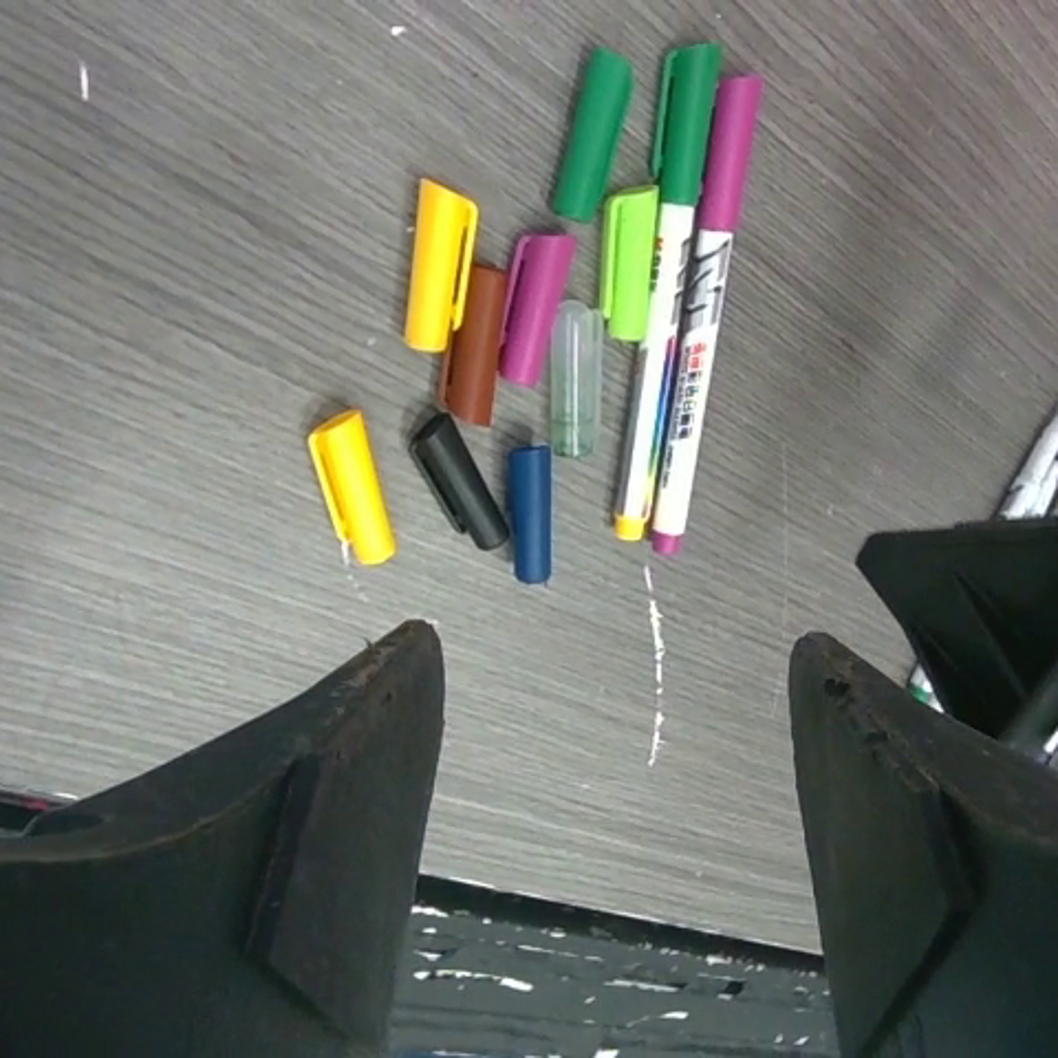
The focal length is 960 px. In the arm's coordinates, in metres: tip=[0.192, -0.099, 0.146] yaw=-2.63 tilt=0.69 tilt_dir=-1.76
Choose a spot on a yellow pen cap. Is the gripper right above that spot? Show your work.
Yellow pen cap: at (338, 439)
Spot straight below the gripper: (388, 445)
Error right in the image ≈ -0.016 m
Error up in the image ≈ 0.007 m
Image right, in the arm's axes = (cos(yaw), sin(yaw)) = (cos(-2.63), sin(-2.63)) = (-0.872, -0.490)
Image up, in the arm's axes = (-sin(yaw), cos(yaw)) = (0.490, -0.872)
Move = error right × image right + error up × image up = -0.016 × (-0.872, -0.490) + 0.007 × (0.490, -0.872) = (0.017, 0.002) m
Target = tip + move = (0.192, -0.099) + (0.017, 0.002) = (0.209, -0.097) m
Length of the move = √(0.017² + 0.002²) = 0.017 m
Lined up (within 0.02 m)? 0.017 < 0.02, so yes
